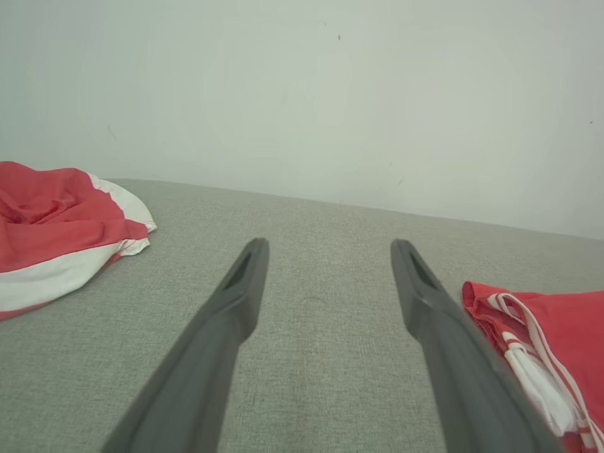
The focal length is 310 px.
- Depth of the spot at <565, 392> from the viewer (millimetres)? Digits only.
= 194
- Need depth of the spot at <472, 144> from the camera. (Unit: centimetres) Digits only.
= 63.5
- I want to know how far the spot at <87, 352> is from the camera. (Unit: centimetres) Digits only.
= 21.0
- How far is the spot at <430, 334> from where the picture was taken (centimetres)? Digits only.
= 7.6
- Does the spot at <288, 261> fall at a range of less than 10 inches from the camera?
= No.
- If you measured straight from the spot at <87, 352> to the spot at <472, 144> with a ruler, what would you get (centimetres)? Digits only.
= 71.4
